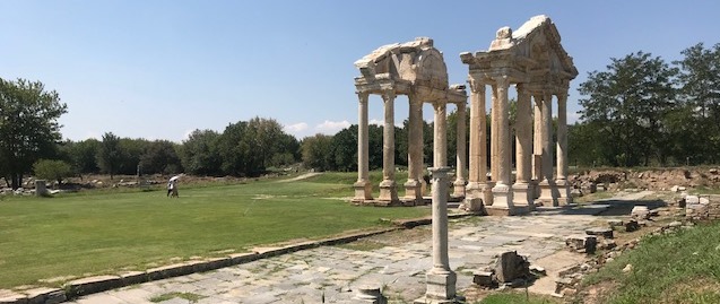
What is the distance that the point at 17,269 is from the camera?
10328 millimetres

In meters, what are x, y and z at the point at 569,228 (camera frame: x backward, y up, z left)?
(-17.53, -2.45, -6.68)

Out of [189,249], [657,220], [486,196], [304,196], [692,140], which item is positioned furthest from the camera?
[692,140]

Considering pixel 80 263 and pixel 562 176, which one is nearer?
pixel 80 263

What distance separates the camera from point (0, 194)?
33719 millimetres

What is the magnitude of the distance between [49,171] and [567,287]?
163 ft

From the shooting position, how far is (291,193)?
33.8 m

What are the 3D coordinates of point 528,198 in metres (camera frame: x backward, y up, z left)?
(-23.23, -1.96, -7.13)

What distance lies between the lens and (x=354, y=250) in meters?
13.8

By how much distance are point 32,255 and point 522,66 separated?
19.6 metres

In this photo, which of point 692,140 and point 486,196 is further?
point 692,140

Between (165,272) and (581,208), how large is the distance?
19.1 m

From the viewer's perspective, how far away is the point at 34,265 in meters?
10.7

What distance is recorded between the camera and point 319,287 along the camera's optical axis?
9.95m

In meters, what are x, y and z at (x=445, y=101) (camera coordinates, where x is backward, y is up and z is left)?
(-28.09, 2.60, -4.40)

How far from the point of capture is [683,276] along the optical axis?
24.4 feet

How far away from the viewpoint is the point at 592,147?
162 ft

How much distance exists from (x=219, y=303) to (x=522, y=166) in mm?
18321

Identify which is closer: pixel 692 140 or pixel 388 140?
pixel 388 140

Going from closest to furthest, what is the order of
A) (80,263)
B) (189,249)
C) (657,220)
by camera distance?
(80,263) < (189,249) < (657,220)

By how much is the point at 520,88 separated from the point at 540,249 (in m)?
12.2

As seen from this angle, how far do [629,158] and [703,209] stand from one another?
34448mm

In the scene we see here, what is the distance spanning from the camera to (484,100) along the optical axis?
2475 cm
